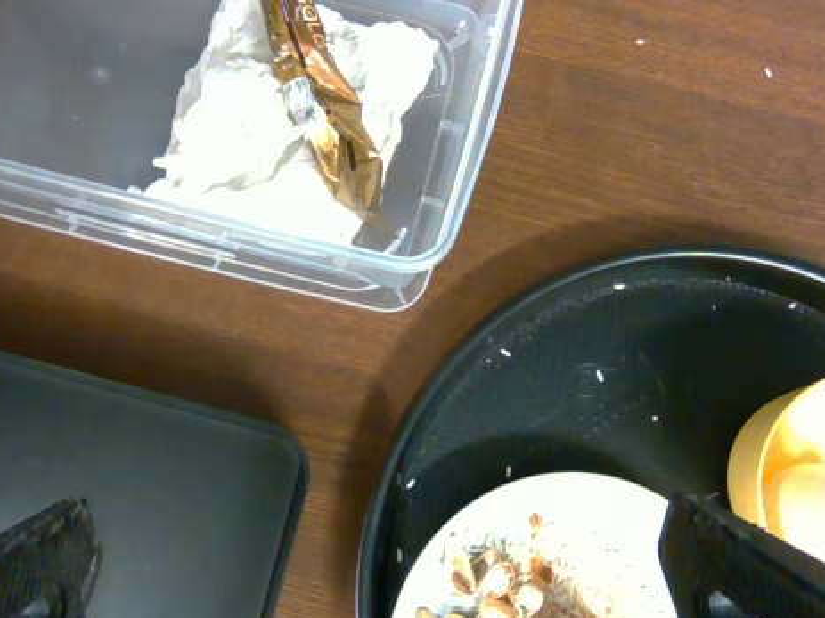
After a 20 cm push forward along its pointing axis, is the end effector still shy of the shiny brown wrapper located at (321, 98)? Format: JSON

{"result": true}

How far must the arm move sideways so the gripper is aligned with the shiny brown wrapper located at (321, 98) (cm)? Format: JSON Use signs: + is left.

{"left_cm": 3}

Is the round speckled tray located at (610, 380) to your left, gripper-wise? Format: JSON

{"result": false}

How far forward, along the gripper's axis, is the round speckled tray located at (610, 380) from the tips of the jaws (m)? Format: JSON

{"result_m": 0.20}

